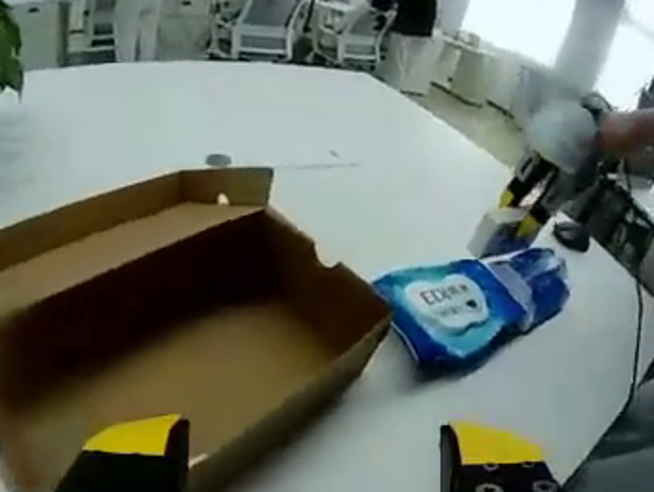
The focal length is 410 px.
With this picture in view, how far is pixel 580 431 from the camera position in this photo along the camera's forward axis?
346mm

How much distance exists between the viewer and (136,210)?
0.414m

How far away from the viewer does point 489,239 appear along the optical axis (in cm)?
48.2

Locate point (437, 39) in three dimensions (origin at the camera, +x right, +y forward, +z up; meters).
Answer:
(1.114, 3.512, 2.049)

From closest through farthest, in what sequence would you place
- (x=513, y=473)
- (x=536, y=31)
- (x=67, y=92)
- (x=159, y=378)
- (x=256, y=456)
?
1. (x=513, y=473)
2. (x=256, y=456)
3. (x=159, y=378)
4. (x=67, y=92)
5. (x=536, y=31)

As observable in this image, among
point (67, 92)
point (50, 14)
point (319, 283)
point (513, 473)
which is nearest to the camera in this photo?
point (513, 473)

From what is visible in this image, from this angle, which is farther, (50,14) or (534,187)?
(50,14)

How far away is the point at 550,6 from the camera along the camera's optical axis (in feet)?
11.353

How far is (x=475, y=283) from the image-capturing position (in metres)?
0.454

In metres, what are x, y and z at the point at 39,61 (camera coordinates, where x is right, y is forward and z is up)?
(-2.106, 2.154, 1.346)

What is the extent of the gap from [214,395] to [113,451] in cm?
23.6

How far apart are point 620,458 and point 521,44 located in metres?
4.837

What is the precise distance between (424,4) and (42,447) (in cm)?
354.2

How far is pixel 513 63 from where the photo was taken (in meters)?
4.024

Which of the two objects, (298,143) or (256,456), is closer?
(256,456)

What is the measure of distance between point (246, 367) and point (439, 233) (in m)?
0.366

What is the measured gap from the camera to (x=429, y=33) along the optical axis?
9.884 feet

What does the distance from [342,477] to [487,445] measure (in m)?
0.228

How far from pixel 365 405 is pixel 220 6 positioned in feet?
10.322

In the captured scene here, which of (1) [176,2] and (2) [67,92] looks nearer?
(2) [67,92]

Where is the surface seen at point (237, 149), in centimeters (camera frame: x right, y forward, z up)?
(-14.6, 63.0, 15.7)

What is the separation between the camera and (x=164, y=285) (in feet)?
1.044

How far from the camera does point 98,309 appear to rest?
0.271 meters
